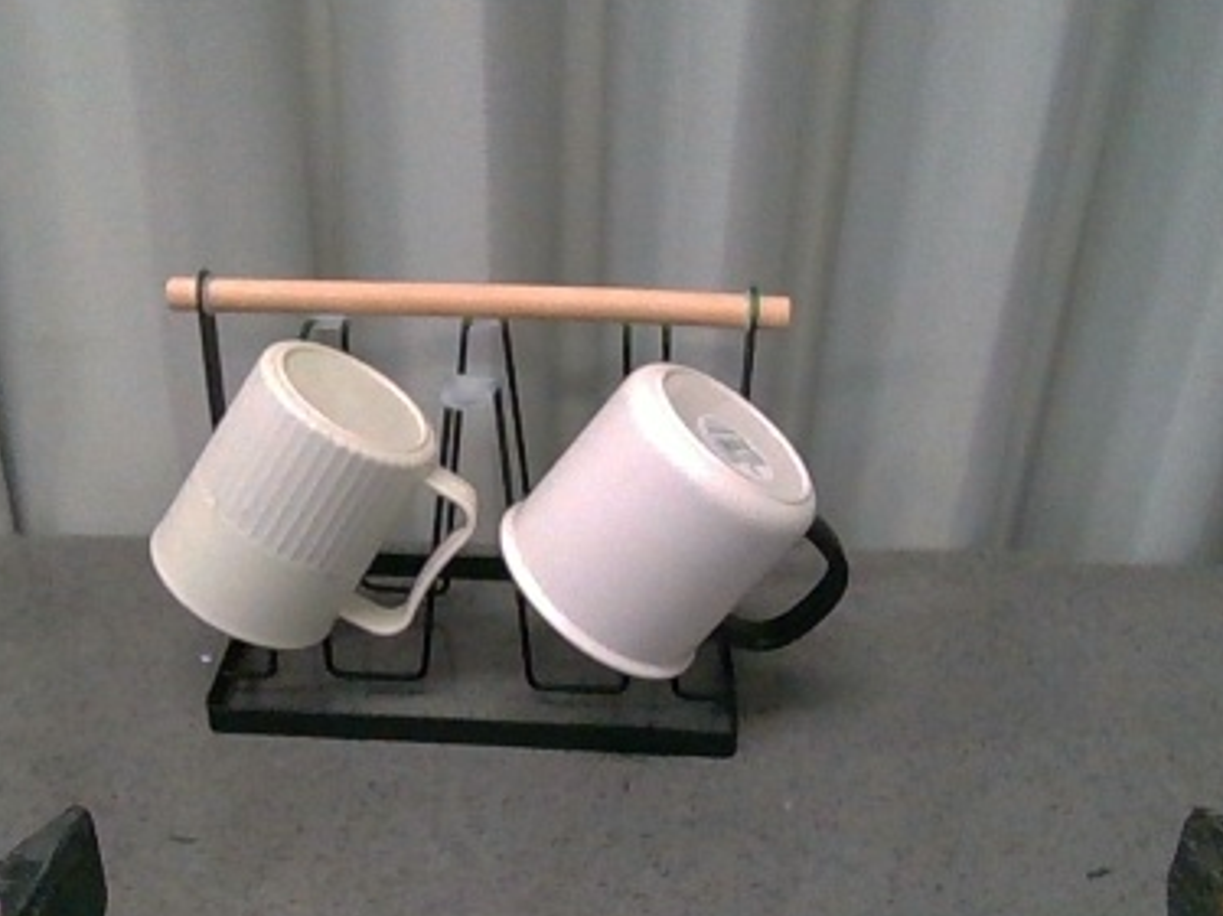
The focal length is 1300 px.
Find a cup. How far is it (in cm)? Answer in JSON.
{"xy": [317, 461], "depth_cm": 46.5}
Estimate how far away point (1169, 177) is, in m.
0.62
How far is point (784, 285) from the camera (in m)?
0.65
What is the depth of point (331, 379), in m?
0.50
